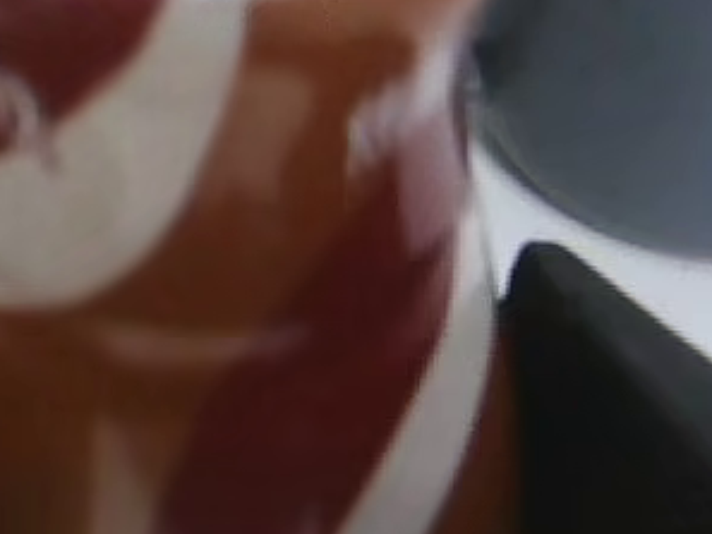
1. Please report the distance between the lens and the surface at [698, 231].
21.6 centimetres.
2. Please report the distance between the lens and the surface at [653, 492].
9.2 centimetres.
3. Please report the distance between the lens and the surface at [655, 465].
9.2 centimetres.
4. Please report the distance between the lens and the surface at [566, 422].
10.6 centimetres.
5. Please report the distance between the lens and the surface at [526, 338].
11.4 centimetres.
6. Please report the distance between the lens and the surface at [631, 288].
22.0 centimetres.
